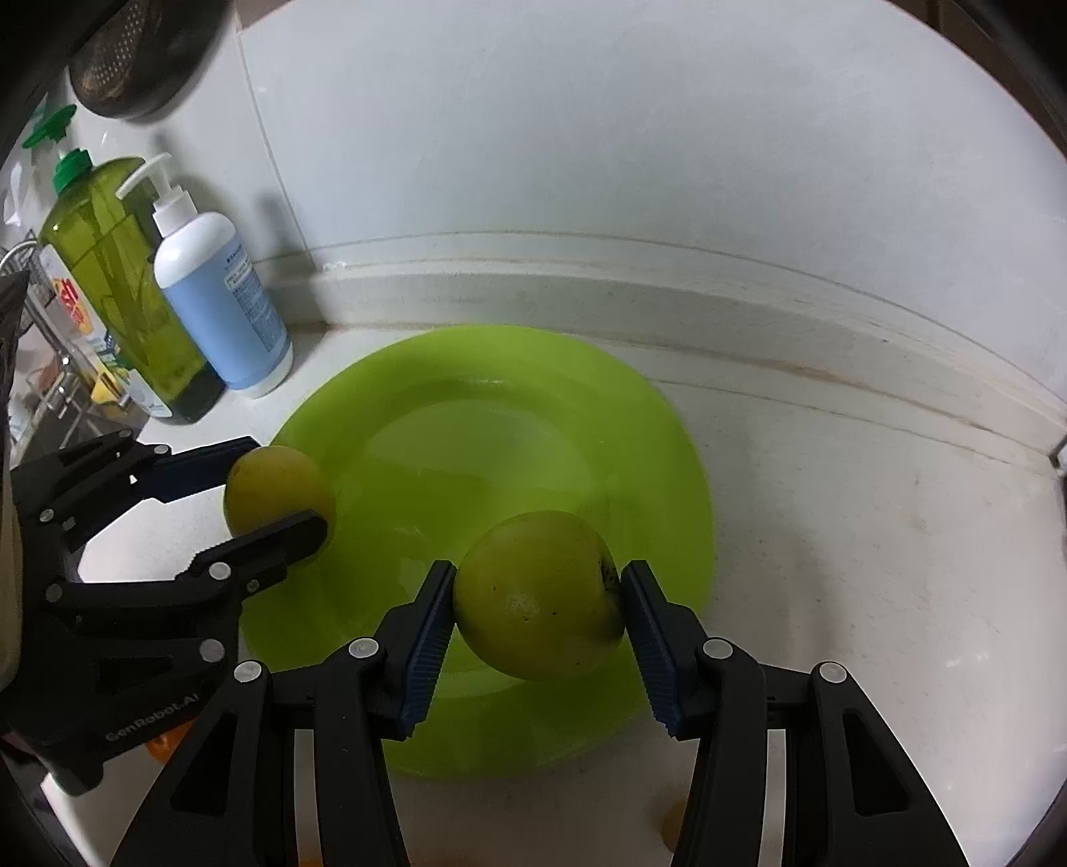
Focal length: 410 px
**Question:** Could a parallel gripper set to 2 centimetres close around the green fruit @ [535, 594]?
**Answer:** No.

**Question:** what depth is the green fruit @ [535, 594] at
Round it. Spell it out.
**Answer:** Nine centimetres.

